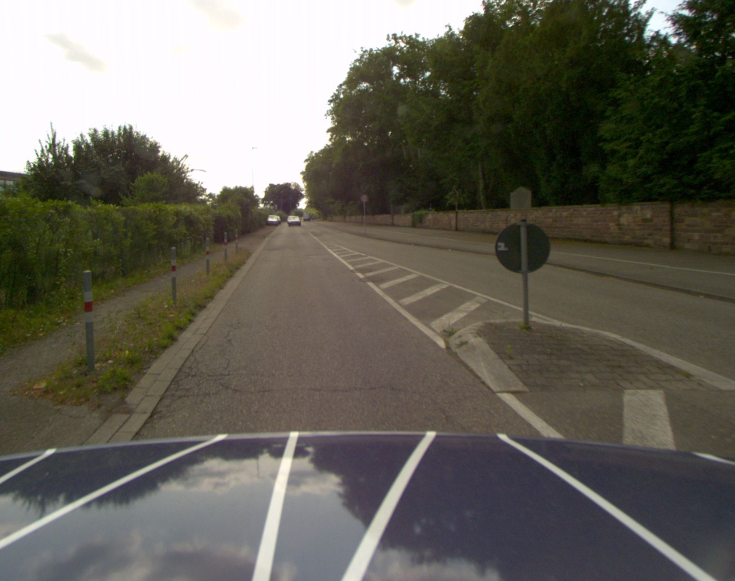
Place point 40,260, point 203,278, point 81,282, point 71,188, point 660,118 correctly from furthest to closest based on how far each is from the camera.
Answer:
point 71,188 > point 660,118 > point 203,278 > point 81,282 > point 40,260

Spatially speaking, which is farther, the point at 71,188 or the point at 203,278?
the point at 71,188

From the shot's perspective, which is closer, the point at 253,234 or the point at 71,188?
the point at 71,188

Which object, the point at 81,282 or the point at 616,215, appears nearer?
the point at 81,282

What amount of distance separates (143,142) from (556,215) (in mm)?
22775

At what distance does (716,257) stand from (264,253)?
14895 mm

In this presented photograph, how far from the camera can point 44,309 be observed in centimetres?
583

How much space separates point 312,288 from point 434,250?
9986mm

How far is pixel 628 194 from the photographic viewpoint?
16.7m

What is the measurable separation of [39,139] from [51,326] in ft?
67.1

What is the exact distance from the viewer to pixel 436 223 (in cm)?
3436

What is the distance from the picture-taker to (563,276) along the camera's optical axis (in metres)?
11.0

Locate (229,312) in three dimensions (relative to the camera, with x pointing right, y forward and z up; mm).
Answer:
(-2473, 6943, -403)

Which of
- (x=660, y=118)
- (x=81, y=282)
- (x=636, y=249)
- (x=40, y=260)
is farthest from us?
(x=636, y=249)

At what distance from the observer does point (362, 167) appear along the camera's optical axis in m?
47.7

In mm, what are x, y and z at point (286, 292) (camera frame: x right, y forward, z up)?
(-1839, 8753, -41)

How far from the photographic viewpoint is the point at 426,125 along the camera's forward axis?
82.1 ft

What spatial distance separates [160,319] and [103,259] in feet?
9.84

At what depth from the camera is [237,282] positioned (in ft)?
32.4

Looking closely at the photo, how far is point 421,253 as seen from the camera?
1621 centimetres

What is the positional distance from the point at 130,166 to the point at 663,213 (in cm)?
2542

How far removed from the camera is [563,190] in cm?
2050

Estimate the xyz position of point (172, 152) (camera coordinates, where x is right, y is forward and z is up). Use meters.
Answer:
(-14.18, 26.30, 9.84)
